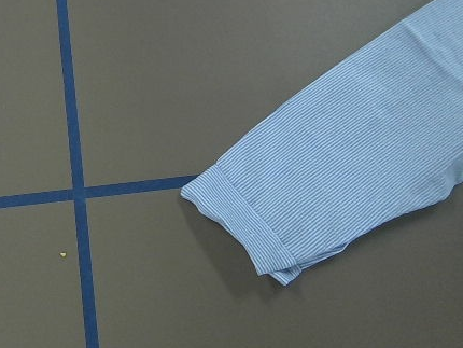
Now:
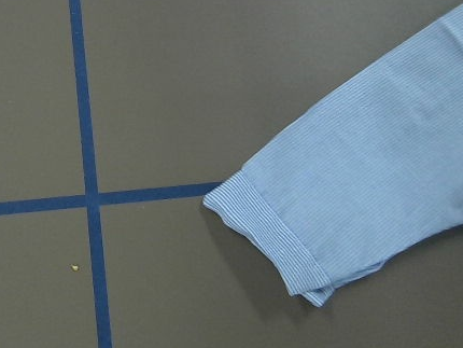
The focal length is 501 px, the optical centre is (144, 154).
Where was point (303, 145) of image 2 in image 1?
[273, 140]
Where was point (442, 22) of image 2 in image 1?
[404, 23]
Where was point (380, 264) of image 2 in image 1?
[344, 246]
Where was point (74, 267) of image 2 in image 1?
[62, 254]
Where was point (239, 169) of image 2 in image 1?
[214, 163]
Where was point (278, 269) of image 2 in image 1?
[247, 252]
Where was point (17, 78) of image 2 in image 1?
[10, 84]
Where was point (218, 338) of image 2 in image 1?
[194, 317]
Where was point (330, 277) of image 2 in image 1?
[296, 258]
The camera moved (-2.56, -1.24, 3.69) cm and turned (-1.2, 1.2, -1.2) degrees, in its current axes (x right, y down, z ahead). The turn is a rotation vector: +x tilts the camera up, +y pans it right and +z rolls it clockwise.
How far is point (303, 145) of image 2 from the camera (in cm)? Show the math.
Match in image 1: (273, 140)
Lens distortion: small
Corrected for the turn = (273, 140) rotated by (1.2, -1.2, 1.2) degrees = (262, 132)
Shift in x = 262 - 303 = -41 px
Pixels from centre = 262 - 144 = 118 px
Depth = (focal length * move right - pixels from centre * move ahead) / shift = (501 * (-2.56) - 118 * 3.69) / (-41) = (-1282.56 - 435.42) / (-41) = -1717.98 / (-41) = 41.9 cm
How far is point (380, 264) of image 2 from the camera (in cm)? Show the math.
Match in image 1: (344, 246)
Lens distortion: small
Corrected for the turn = (344, 246) rotated by (1.2, -1.2, 1.2) degrees = (329, 239)
Shift in x = 329 - 380 = -51 px
Pixels from centre = 329 - 144 = 185 px
Depth = (focal length * move right - pixels from centre * move ahead) / shift = (501 * (-2.56) - 185 * 3.69) / (-51) = (-1282.56 - 682.65) / (-51) = -1965.21 / (-51) = 38.5 cm
